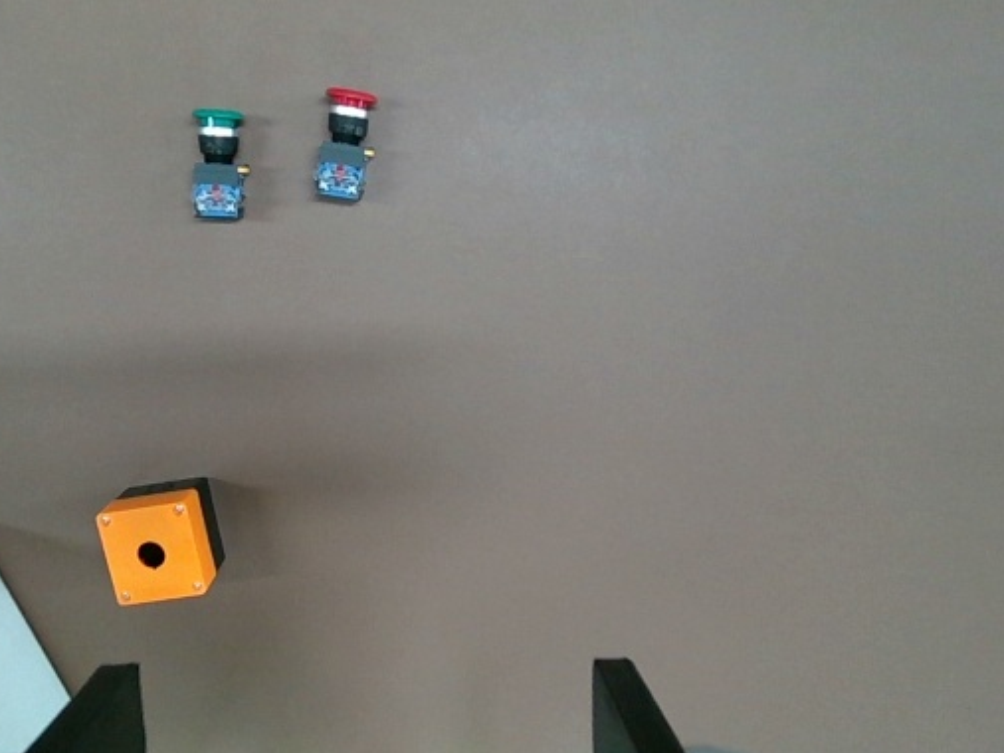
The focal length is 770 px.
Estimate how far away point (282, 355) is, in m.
0.622
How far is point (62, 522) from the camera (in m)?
0.656
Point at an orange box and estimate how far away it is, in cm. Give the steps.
Pixel: (161, 536)
Edge pixels: (148, 486), (173, 596)
Size in the image = √((173 - 148)² + (596 - 486)²) = 113 px
True size ≈ 9.1 cm
Depth = focal length · true size / size in the image = 770 · 9.1 / 113 = 62.0 cm
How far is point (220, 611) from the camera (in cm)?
67.3
